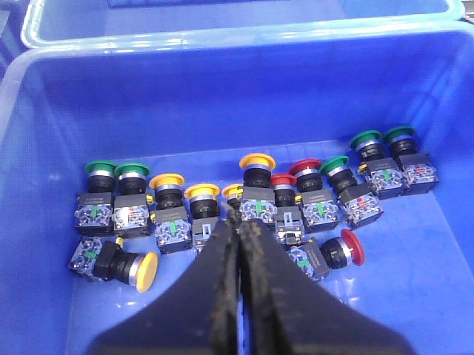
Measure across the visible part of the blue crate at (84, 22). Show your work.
True size ≈ 34.9 cm
Edges: (25, 24), (400, 24)
Size in the image = 400 − 25 = 375 px
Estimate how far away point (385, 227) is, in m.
0.400
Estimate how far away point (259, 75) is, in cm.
35.4
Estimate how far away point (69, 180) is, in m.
0.371
